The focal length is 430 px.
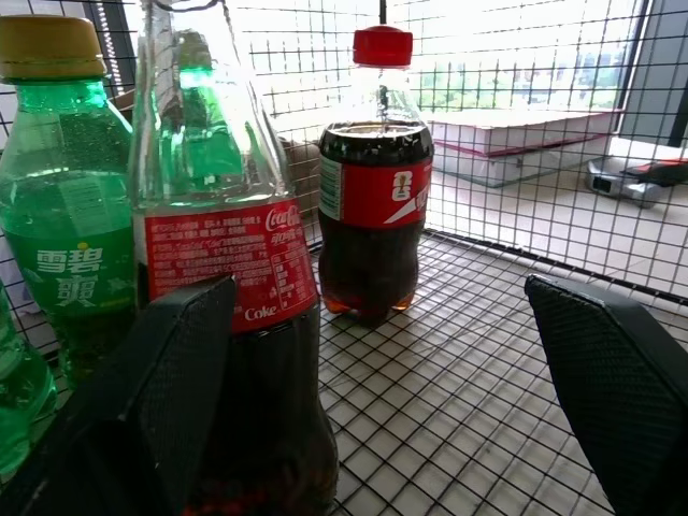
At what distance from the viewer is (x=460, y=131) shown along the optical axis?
0.506 meters

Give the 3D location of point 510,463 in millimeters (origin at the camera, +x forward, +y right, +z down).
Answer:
(168, 66, 81)

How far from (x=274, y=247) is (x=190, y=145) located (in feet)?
0.114

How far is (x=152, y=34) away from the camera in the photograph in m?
0.115

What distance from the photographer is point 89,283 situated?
0.150 metres

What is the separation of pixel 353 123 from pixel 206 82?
0.333 ft

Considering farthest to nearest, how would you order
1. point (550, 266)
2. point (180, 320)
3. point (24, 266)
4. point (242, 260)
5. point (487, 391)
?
point (550, 266) → point (487, 391) → point (24, 266) → point (242, 260) → point (180, 320)

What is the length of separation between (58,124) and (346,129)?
11.8cm

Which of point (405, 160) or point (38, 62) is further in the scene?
point (405, 160)

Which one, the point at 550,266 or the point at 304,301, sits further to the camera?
the point at 550,266

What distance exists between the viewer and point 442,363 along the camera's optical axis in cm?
22.2

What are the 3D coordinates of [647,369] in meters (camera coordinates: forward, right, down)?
(0.063, 0.045, 0.016)

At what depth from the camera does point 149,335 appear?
66 millimetres

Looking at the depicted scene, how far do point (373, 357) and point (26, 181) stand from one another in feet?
0.554

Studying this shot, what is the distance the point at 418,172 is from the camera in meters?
0.212

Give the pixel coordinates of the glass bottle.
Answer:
(269, 258)

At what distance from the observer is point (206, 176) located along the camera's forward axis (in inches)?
4.30

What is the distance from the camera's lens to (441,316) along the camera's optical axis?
0.852 feet
